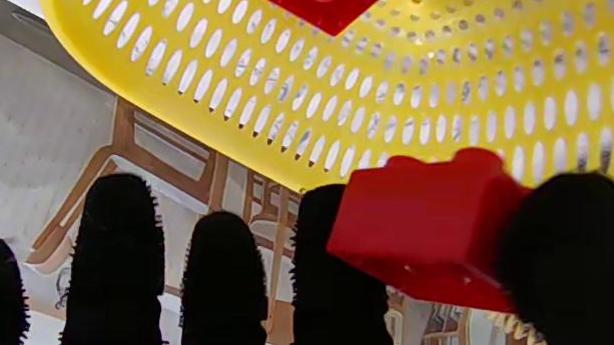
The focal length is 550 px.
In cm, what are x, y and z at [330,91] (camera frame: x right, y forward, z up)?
(0.8, 22.5, 3.1)

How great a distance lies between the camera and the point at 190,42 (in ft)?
0.651

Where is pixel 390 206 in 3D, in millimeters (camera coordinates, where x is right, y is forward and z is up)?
(13, 91, -6)

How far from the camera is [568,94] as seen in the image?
0.188 m

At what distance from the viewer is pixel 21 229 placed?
19.02 inches

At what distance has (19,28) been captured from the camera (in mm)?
539

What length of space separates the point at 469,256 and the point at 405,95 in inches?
6.07

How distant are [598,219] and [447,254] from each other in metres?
0.019

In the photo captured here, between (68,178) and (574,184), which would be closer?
(574,184)

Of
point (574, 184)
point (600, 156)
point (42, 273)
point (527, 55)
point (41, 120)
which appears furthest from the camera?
point (41, 120)

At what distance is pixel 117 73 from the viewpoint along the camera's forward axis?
0.182 meters

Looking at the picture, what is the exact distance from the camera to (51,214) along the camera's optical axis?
19.90 inches

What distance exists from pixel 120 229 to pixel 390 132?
0.478ft

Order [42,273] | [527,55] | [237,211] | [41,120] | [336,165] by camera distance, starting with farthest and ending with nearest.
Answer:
[237,211] > [41,120] > [42,273] > [336,165] > [527,55]

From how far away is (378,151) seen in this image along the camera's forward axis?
0.745 feet

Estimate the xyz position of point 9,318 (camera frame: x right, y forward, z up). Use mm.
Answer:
(-52, 88, -26)

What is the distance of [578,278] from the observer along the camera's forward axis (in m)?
0.067

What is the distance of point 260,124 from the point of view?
21.5cm

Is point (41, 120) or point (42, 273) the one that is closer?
point (42, 273)

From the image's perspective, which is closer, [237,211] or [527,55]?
[527,55]

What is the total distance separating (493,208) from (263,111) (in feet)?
0.478

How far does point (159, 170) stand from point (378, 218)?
0.534m

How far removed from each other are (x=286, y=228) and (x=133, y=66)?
51.2 cm
